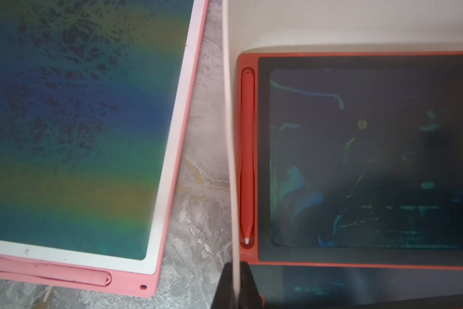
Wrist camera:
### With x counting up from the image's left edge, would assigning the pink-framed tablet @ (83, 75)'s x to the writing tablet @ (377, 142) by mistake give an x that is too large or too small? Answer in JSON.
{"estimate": "too small"}

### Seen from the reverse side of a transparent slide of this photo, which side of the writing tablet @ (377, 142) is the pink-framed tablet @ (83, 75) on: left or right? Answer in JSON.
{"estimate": "right"}

